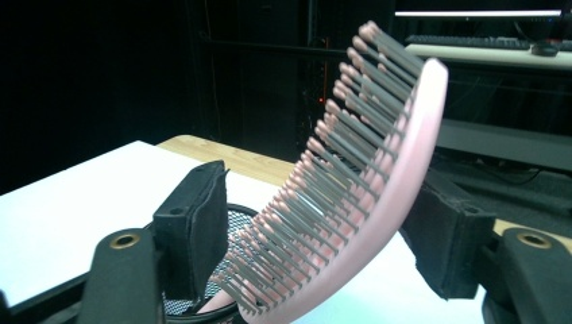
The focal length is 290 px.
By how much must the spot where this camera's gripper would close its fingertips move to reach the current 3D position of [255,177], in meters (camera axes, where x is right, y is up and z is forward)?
(-0.055, -0.018, 0.343)

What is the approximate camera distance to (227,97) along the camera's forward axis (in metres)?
1.516

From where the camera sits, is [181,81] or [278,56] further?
[181,81]

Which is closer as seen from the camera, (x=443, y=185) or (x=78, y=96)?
(x=443, y=185)

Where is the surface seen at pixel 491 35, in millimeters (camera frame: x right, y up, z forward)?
(884, 541, 1247)

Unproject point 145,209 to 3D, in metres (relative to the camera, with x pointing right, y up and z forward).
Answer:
(-0.171, -0.059, 0.357)

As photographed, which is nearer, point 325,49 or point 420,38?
point 325,49

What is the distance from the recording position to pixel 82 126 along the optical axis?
1.079 metres

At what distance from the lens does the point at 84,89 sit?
105.1cm

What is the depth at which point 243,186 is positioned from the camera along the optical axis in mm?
404

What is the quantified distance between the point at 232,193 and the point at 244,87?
1305mm

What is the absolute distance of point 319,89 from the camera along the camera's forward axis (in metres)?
1.940

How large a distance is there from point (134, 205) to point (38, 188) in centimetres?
15.0

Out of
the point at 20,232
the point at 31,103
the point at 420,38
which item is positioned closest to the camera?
the point at 20,232

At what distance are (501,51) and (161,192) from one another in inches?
49.70

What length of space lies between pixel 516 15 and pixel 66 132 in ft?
5.761

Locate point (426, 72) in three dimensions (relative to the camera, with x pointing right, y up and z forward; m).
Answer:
(0.031, 0.019, 0.063)

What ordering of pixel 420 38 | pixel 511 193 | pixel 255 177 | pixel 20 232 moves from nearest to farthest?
pixel 20 232 → pixel 255 177 → pixel 420 38 → pixel 511 193

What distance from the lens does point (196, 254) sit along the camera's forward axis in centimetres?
7.2

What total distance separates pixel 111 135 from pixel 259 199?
105.1 cm

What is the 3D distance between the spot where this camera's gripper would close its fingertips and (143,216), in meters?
0.297

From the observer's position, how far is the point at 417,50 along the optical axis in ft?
3.656

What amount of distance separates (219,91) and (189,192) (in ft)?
4.761

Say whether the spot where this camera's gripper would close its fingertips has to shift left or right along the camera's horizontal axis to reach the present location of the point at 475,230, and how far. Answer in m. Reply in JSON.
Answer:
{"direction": "right", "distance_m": 0.035}

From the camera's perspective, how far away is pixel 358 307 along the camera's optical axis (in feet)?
0.790

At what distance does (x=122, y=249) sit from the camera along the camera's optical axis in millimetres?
63

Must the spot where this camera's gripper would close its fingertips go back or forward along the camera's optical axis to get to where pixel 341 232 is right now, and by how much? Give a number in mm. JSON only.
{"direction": "back", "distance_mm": 46}
